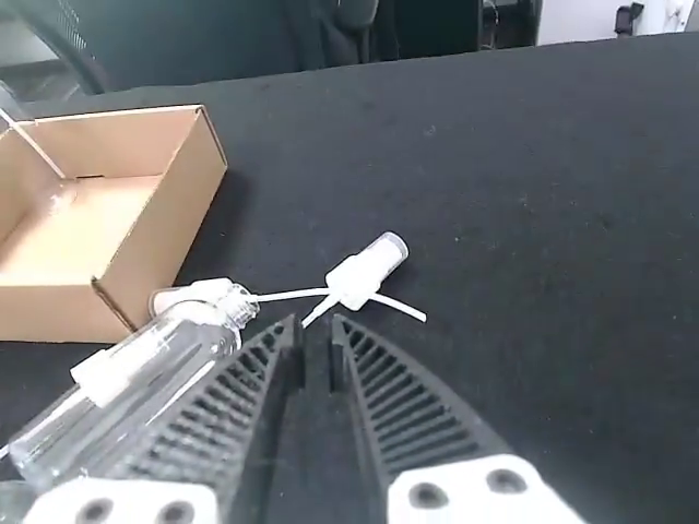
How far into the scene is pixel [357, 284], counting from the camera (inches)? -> Roughly 9.2 in.
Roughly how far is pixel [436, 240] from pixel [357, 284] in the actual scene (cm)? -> Roughly 6.1 cm.
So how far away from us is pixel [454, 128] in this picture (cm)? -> Roughly 32.6 cm.
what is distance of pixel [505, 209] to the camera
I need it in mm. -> Roughly 274 mm.
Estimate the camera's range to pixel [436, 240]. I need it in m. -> Roughly 0.269 m.
